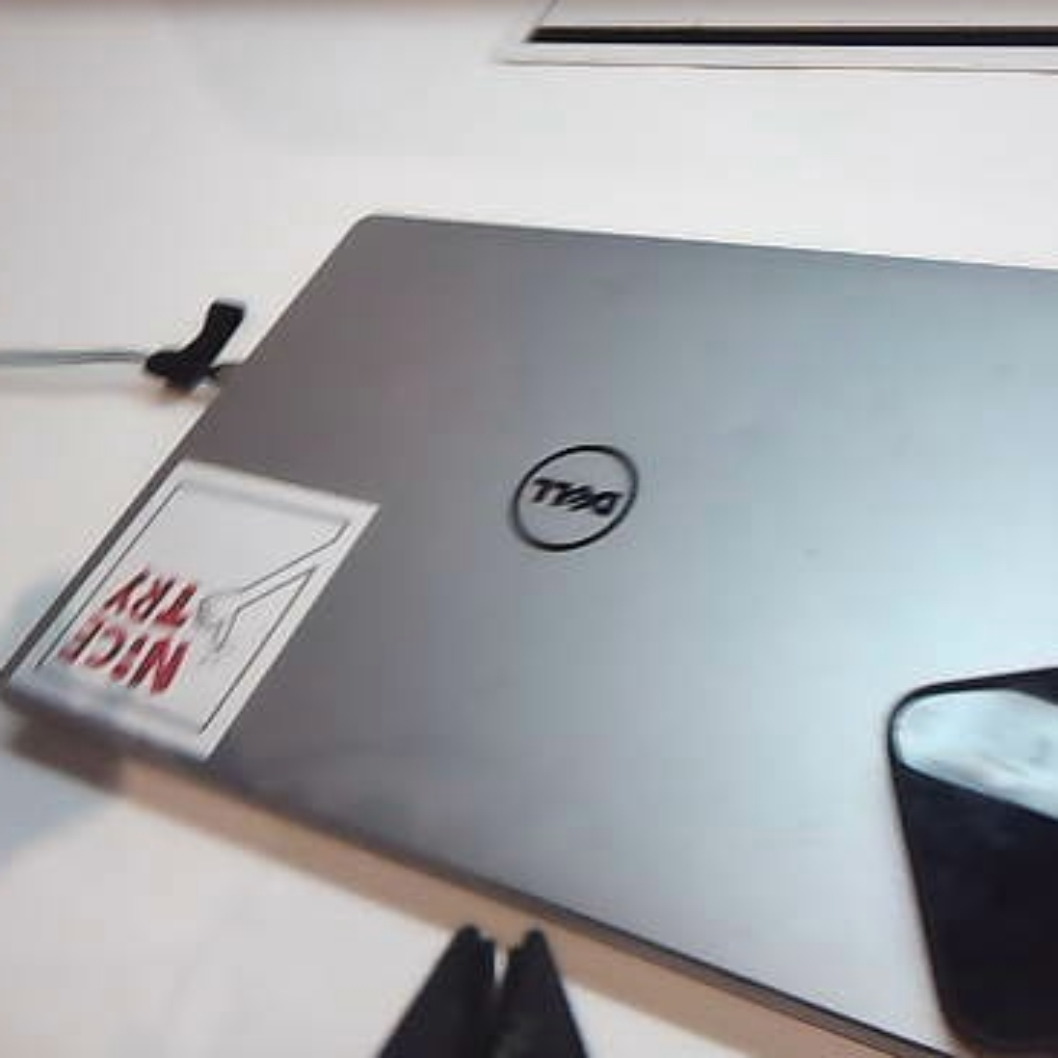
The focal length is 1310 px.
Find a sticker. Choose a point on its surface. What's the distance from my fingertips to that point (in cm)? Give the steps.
Where the fingertips would meet: at (506, 987), depth ≈ 9.6 cm
Sticker: at (186, 611), depth ≈ 41.1 cm
Ahead = object depth − fingertip depth = 41.1 − 9.6 = 31.5 cm
Right of the fingertips ≈ -12.9 cm
Down from the fingertips ≈ 0.5 cm
Straight-line distance = √(ahead² + right² + down²) = √(31.5² + (-12.9)² + 0.5²) = 34.0 cm
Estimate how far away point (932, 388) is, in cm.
38.0
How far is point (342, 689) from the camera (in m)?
0.373
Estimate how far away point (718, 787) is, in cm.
31.9
